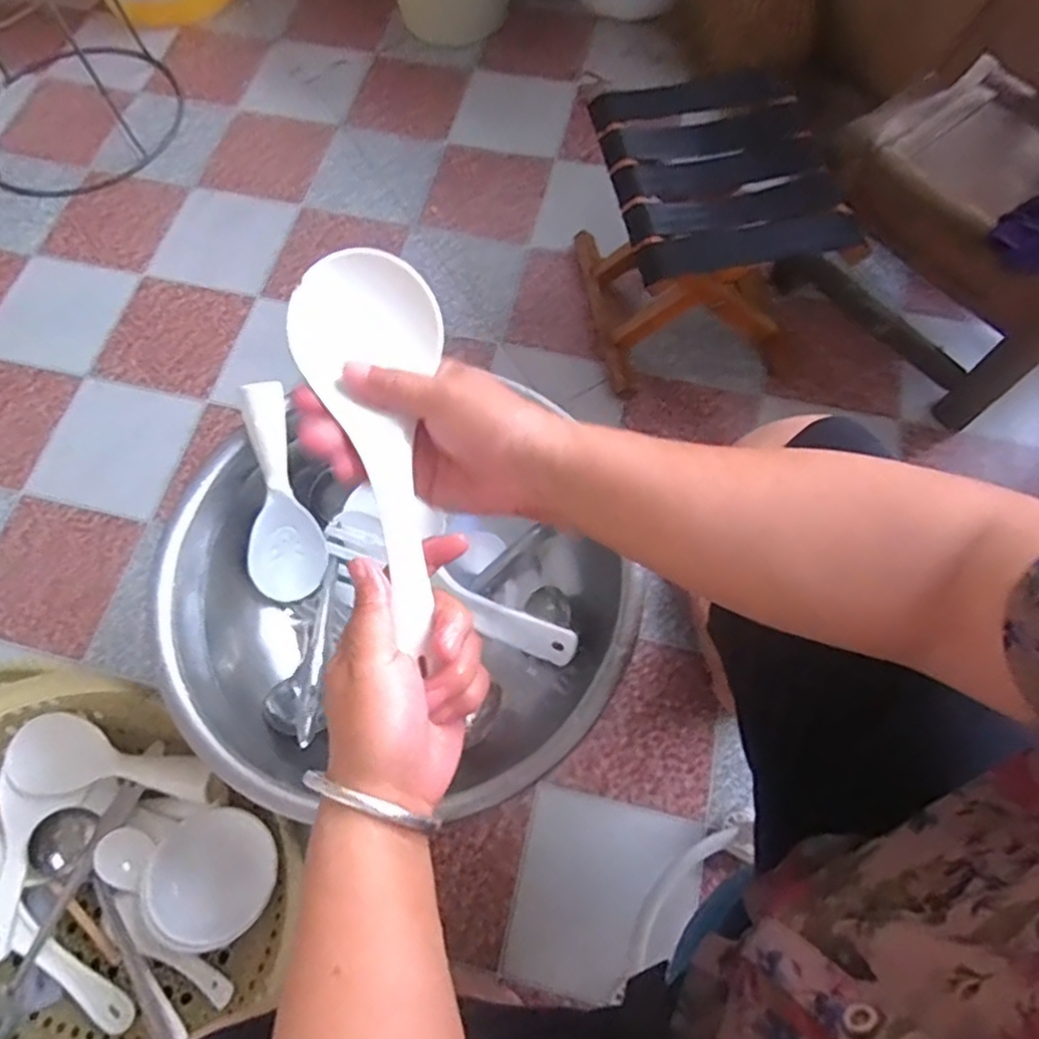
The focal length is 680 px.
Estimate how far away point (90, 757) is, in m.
0.583
